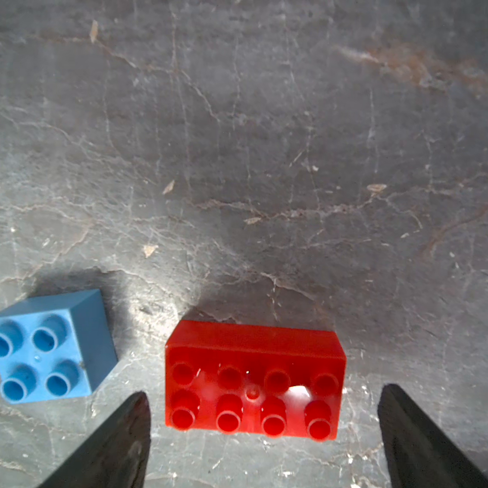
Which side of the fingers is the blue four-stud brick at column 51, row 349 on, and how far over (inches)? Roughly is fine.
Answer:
It comes to 3 inches left.
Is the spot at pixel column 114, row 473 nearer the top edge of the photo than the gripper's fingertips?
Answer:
No.
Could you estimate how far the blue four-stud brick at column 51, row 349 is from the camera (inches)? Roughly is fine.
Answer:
Roughly 4 inches from the viewpoint.
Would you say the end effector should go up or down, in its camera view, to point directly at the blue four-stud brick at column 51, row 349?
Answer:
That's a move up.
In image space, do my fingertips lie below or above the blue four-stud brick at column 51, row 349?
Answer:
In the 2D image, the fingertips are below the blue four-stud brick at column 51, row 349.
